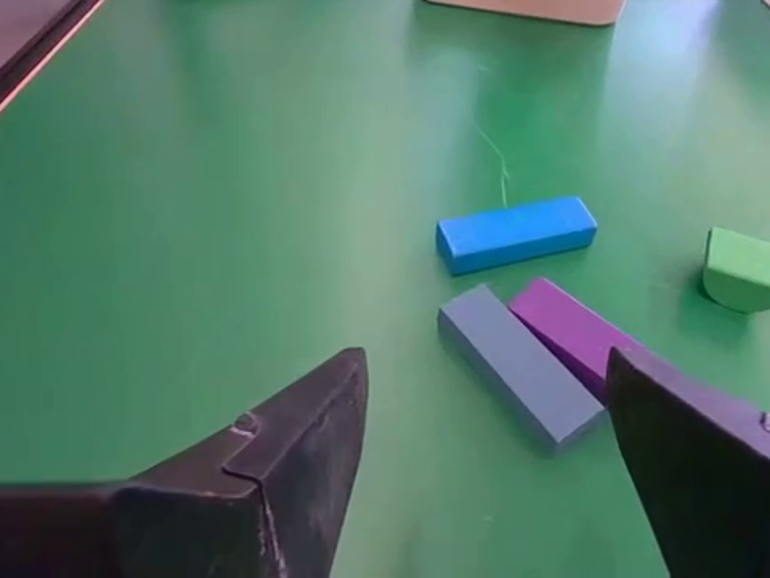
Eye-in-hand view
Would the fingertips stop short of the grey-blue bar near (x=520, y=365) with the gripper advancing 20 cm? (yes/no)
no

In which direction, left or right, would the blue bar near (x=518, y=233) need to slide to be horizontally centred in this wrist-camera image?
left

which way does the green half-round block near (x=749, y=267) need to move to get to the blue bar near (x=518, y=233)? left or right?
left

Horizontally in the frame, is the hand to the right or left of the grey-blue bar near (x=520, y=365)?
left

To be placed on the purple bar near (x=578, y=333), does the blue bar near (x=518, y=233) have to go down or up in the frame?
down

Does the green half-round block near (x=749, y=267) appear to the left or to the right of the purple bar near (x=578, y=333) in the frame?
right

